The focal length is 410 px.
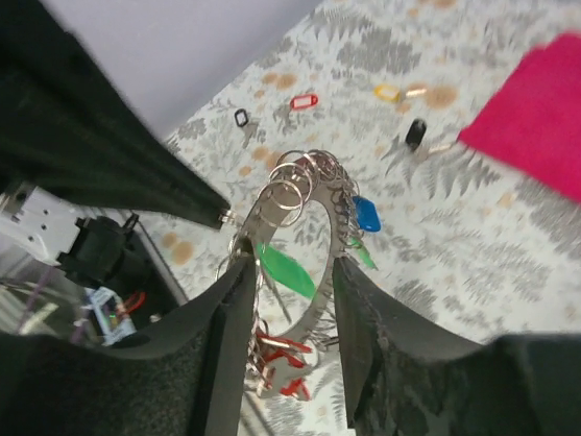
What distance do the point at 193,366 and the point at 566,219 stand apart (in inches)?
19.48

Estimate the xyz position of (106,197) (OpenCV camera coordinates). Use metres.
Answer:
(-0.083, -0.009, 0.185)

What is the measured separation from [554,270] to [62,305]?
2.347 feet

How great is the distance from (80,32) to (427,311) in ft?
2.224

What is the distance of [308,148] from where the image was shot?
25.06 inches

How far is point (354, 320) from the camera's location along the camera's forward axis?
0.101m

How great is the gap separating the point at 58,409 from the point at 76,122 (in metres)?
0.131

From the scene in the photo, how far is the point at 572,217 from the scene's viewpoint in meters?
0.441

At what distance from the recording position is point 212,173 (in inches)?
27.29

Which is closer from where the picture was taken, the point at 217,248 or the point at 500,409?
the point at 500,409

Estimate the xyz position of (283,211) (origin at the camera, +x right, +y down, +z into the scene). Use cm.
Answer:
(-0.4, -0.3, 19.5)

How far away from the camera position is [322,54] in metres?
0.735

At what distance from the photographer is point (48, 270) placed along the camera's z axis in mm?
748

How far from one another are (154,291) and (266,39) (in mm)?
572

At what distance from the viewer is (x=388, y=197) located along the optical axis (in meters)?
0.541

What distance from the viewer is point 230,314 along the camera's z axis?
0.320ft

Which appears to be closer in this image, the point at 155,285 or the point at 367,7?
the point at 155,285

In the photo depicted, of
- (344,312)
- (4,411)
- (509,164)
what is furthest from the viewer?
(509,164)

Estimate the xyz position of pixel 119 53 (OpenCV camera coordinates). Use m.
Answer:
(-0.303, -0.291, 0.719)

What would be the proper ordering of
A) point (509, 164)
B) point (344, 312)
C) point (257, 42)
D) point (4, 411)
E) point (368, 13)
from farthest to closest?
point (257, 42) → point (368, 13) → point (509, 164) → point (344, 312) → point (4, 411)

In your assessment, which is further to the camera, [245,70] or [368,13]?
[245,70]

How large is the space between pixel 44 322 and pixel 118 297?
0.513ft

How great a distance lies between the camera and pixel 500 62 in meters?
0.579
